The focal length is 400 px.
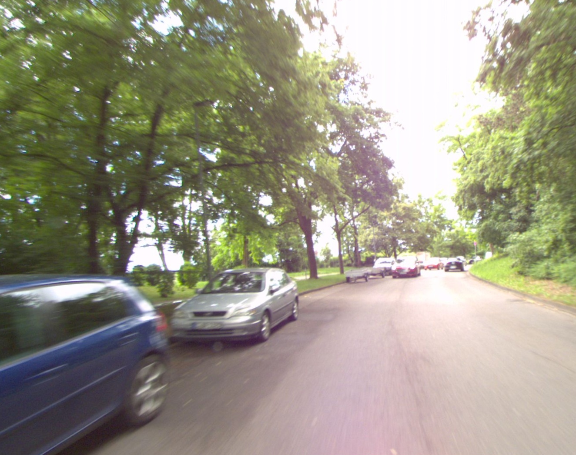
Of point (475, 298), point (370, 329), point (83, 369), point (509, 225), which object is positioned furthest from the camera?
point (509, 225)

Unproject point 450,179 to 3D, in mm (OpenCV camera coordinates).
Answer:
(16489, -4946, 37808)

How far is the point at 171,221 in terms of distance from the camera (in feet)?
57.6

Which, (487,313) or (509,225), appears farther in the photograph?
(509,225)

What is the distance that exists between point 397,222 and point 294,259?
53.1ft

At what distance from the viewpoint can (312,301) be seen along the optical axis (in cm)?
1577

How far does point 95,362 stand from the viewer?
11.9 ft

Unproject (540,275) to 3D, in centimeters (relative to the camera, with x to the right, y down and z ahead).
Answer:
(981, 177, 1354)

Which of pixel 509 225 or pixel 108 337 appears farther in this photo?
pixel 509 225

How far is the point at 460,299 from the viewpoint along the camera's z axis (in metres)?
13.2

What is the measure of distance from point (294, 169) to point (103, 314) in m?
9.66

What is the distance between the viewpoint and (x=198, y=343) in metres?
7.32

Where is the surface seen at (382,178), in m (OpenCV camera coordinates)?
(6.90, -3.48, 27.69)

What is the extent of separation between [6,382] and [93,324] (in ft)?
2.40

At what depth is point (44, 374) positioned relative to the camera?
318 cm

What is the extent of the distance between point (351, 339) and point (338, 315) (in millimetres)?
3512

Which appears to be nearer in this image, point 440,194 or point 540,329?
point 540,329

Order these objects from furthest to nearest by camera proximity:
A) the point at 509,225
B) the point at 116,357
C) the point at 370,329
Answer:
the point at 509,225 → the point at 370,329 → the point at 116,357

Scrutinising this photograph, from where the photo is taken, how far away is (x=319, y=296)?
17457 mm

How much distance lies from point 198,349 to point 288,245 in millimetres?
50753

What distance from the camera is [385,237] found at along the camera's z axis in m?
49.1

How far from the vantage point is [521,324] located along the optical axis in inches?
314

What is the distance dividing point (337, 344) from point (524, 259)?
13.1m
